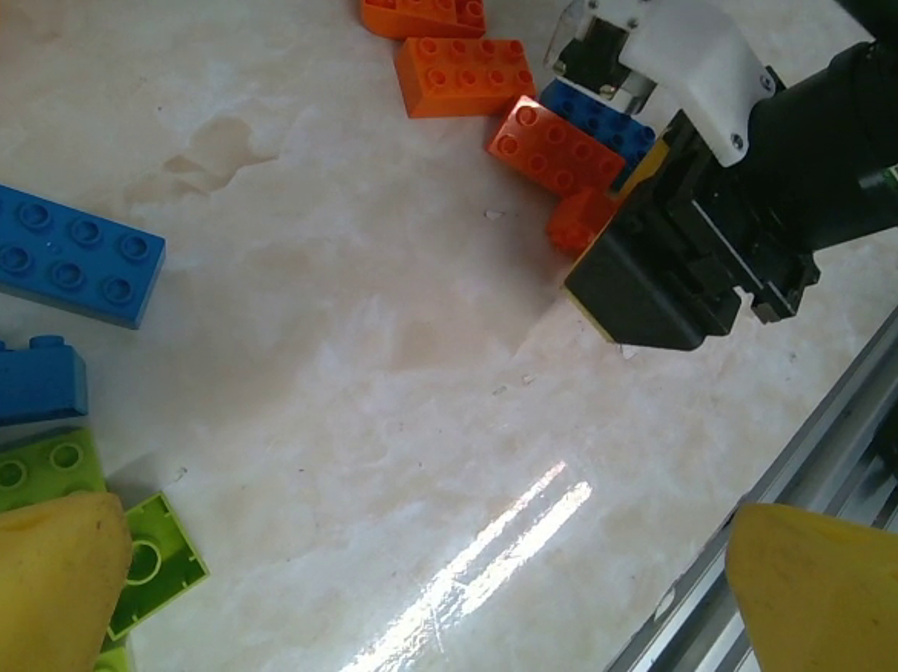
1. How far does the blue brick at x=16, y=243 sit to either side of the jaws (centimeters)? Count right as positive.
-13
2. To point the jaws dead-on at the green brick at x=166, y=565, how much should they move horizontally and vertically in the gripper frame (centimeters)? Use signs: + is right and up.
-8, -9
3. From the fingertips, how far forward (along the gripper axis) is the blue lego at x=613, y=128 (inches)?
10
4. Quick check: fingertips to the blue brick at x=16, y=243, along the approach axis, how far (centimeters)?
11
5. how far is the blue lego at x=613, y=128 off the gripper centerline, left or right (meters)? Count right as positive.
0.10
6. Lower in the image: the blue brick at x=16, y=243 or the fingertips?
the fingertips
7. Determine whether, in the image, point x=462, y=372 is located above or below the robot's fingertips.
above
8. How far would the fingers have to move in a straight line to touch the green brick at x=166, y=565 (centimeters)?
14
